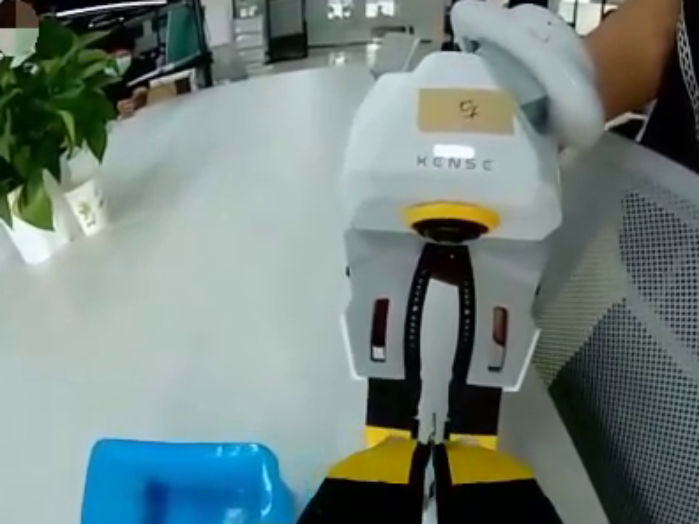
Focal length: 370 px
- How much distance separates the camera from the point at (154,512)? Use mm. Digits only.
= 173
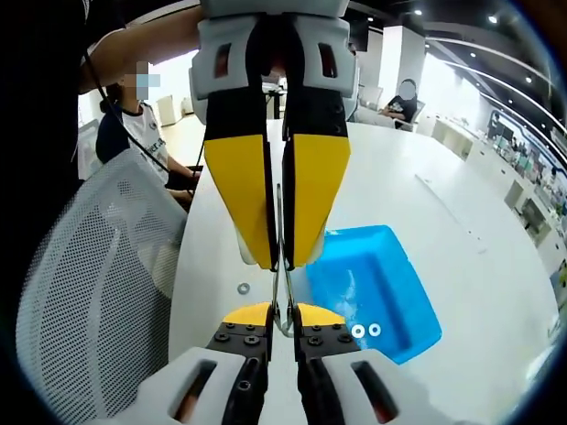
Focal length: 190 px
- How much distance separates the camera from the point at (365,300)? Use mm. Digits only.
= 207
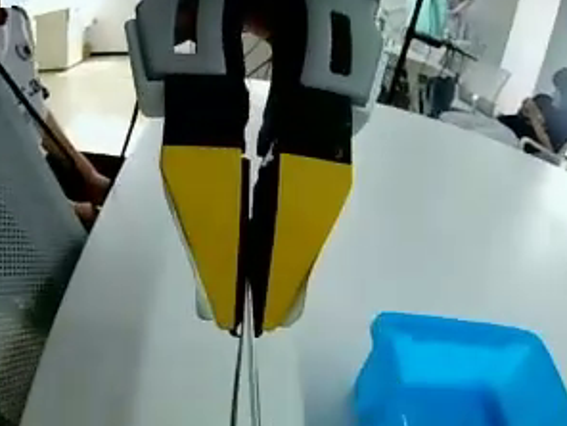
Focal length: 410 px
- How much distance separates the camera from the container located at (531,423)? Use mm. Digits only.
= 184
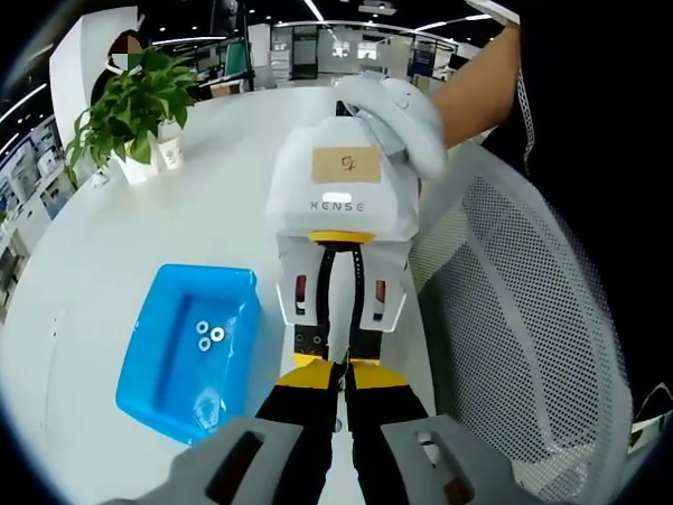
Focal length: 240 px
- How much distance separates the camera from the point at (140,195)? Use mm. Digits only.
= 402
